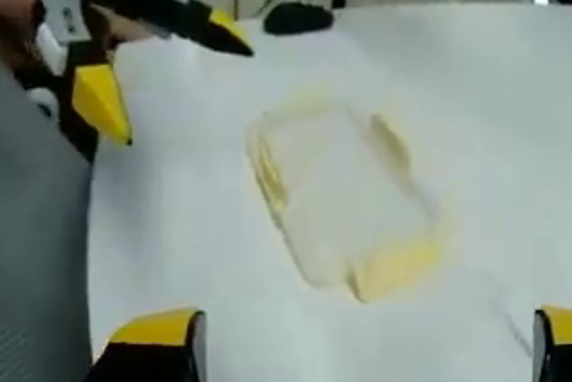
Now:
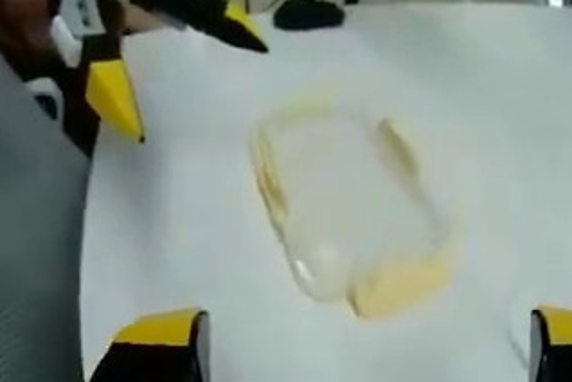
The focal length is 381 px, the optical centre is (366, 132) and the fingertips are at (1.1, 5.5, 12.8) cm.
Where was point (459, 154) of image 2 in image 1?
[449, 147]
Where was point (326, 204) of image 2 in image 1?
[322, 195]
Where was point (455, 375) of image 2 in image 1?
[454, 355]
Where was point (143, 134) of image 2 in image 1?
[130, 137]
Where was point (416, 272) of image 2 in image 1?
[411, 258]
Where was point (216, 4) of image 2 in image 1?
[201, 11]
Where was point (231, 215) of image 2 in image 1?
[230, 208]
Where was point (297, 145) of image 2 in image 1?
[292, 141]
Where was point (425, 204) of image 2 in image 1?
[417, 195]
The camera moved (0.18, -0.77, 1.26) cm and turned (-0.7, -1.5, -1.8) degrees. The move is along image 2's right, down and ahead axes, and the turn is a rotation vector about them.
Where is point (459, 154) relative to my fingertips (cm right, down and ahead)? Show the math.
In image 1: (449, 147)
Lens distortion: small
With the camera's turn undone = (449, 147) rotated by (0.7, 1.5, 1.8) degrees = (459, 145)
Disparity in y = 145 − 154 = -9 px, too small to triangulate
Depth ≈ 32.9 cm
Right of the camera ≈ 8.2 cm
Down from the camera ≈ 1.9 cm
From the fingertips = (right, down, depth) − fingertips = (8.2, 1.9, 32.9) − (1.1, 5.5, 12.8) = (7.1, -3.6, 20.1) cm
Between the fingers? no
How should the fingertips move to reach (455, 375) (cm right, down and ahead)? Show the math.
In image 1: (454, 355)
Lens distortion: too large to triangulate
Depth ≈ 17.6 cm
Right of the camera ≈ 5.0 cm
Down from the camera ≈ 13.5 cm
From the fingertips = (right, down, depth) − fingertips = (5.0, 13.5, 17.6) − (1.1, 5.5, 12.8) = (3.9, 8.0, 4.8) cm
Between the fingers? no
